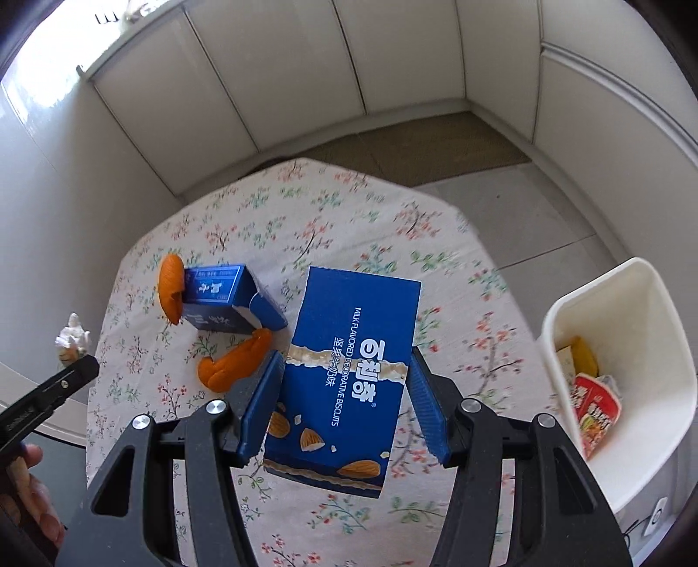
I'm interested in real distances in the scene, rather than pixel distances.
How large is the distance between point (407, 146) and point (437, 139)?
0.376 feet

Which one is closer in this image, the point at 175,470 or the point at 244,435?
the point at 244,435

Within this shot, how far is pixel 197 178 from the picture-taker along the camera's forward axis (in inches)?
33.66

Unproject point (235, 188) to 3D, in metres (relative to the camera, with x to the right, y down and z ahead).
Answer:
(-0.173, -0.162, 0.387)

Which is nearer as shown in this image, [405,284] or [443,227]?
[405,284]

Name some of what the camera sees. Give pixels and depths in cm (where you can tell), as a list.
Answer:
- blue biscuit box (349, 371): 10.2 cm
- red snack wrapper (596, 412)
- bin (655, 332)

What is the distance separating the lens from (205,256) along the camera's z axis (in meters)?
0.322

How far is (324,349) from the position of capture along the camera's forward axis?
0.108 metres

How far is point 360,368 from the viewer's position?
10.2 cm

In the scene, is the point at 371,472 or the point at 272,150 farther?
the point at 272,150

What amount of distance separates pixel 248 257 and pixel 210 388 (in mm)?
155

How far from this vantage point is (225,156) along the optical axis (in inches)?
32.11

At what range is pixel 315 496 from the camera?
0.163m

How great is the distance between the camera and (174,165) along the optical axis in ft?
2.537

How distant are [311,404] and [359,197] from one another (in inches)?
10.58

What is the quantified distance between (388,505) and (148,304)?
379 mm

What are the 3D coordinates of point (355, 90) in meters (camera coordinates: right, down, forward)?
(0.039, -0.648, 0.708)

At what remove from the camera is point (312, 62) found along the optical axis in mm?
599
